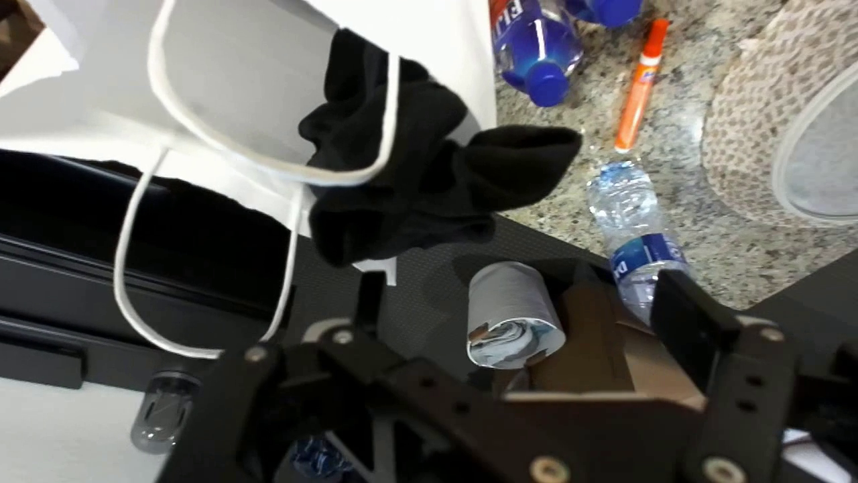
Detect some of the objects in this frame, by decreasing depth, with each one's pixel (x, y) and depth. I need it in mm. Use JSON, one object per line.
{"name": "brown cardboard box", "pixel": [605, 349], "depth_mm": 1898}
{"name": "clear plastic object", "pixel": [166, 406], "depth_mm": 1251}
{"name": "clear plastic water bottle", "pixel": [623, 200], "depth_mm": 496}
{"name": "orange marker", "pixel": [631, 119], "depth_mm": 468}
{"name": "blue water bottle", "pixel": [537, 45], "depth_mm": 403}

